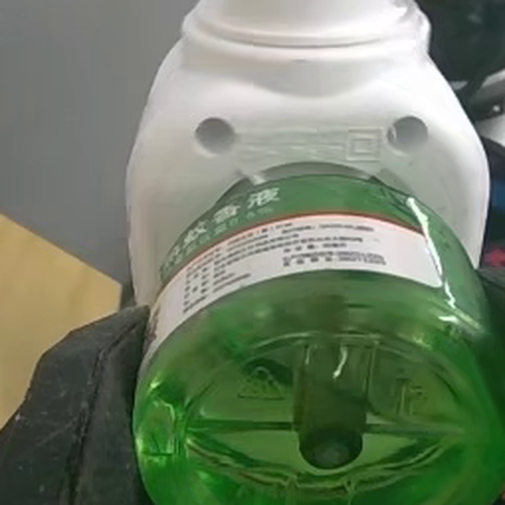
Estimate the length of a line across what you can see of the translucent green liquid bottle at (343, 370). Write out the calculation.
True size: about 3.8 cm
Edge pixels: (139, 391), (501, 354)
Apparent size = sqrt((501 - 139)^2 + (391 - 354)^2) = 364 px
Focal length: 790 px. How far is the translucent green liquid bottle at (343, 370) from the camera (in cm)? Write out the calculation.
Depth = focal length * true size / apparent size = 790 * 3.8 / 364 = 8.2 cm
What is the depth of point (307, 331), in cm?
7.9
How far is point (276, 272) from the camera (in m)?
0.08
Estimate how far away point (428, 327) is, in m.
0.08
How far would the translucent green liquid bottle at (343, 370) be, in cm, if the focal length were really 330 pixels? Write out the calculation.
Depth = focal length * true size / apparent size = 330 * 3.8 / 364 = 3.4 cm
